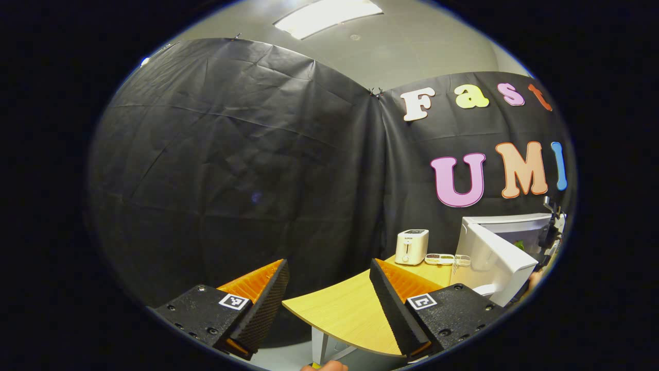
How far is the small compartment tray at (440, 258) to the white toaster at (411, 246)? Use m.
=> I'd say 0.176 m.
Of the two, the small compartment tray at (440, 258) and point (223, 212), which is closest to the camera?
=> I'd say point (223, 212).
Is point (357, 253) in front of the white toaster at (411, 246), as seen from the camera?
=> no
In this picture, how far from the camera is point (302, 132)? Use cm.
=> The camera is 64.5 cm from point (302, 132).
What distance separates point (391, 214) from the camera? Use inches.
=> The depth is 35.9 in.
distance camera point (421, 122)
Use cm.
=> Around 85.3 cm.
